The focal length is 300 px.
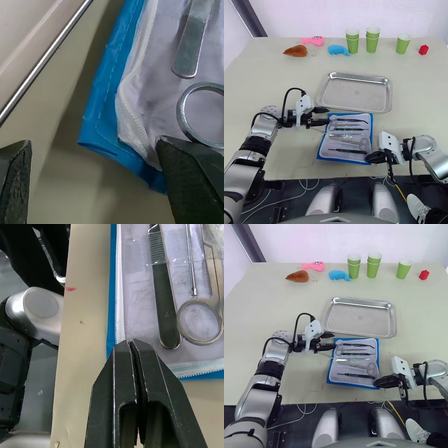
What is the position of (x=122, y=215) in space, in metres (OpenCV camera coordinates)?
(0.003, 0.034, 0.102)

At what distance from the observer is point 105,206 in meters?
0.10

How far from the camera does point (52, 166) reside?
110 millimetres

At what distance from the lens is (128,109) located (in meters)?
0.11

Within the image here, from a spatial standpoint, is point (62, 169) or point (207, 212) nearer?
point (207, 212)

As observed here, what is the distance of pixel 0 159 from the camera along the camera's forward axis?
76 millimetres

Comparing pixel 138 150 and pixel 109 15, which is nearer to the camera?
pixel 138 150

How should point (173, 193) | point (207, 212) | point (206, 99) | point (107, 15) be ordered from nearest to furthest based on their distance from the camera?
1. point (207, 212)
2. point (173, 193)
3. point (206, 99)
4. point (107, 15)

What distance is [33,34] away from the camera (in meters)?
0.14

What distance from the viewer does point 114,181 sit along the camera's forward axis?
0.355 ft

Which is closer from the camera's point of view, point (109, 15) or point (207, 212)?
point (207, 212)

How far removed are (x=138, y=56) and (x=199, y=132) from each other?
3.6 cm

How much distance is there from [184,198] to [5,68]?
3.26 inches

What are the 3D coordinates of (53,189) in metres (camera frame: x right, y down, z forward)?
(-0.021, 0.028, 0.106)

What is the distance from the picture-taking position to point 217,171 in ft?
0.25

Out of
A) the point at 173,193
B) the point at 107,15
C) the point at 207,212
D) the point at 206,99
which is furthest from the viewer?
the point at 107,15

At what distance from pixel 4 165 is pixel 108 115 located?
0.04m

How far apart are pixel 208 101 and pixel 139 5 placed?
5.2cm

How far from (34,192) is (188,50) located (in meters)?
0.08

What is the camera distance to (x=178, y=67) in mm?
126

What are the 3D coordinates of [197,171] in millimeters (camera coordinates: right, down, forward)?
(20, 15, 77)

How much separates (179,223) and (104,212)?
2.6 centimetres

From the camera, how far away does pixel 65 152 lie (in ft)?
0.37
